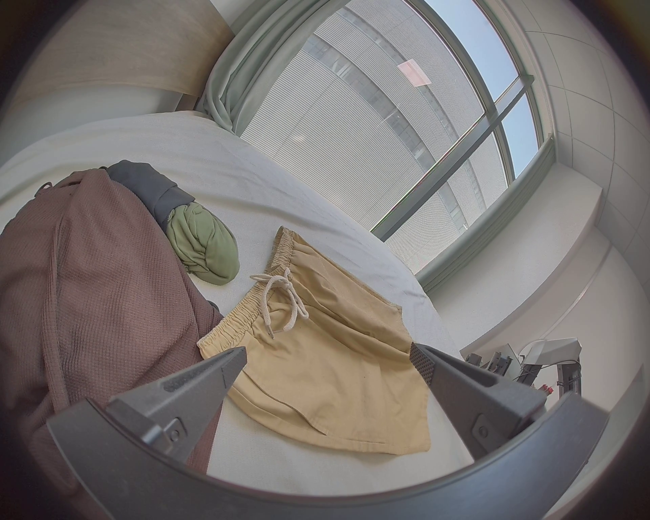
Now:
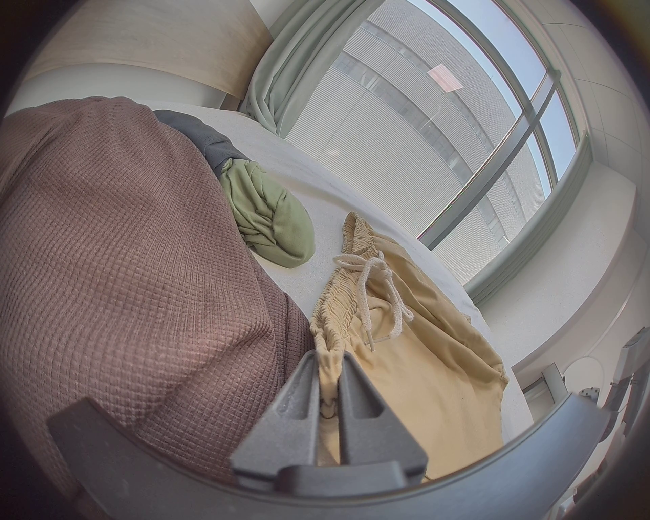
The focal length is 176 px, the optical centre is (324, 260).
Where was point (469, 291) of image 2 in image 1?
[424, 276]
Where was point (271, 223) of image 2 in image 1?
[204, 257]
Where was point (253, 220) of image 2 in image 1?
[191, 257]
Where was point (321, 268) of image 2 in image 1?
[245, 282]
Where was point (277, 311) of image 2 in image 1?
[204, 320]
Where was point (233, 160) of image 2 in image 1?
[175, 210]
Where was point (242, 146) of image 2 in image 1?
[192, 166]
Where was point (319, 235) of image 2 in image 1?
[248, 253]
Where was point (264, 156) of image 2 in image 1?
[210, 173]
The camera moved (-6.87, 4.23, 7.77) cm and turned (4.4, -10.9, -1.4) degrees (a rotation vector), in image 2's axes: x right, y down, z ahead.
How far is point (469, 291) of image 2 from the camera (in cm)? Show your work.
Same point in image 1: (424, 276)
Lens distortion: too large to triangulate
Depth by eye ≈ 141.2 cm
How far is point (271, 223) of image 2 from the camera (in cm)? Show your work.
Same point in image 1: (204, 257)
Lens distortion: too large to triangulate
Depth by eye ≈ 15.3 cm
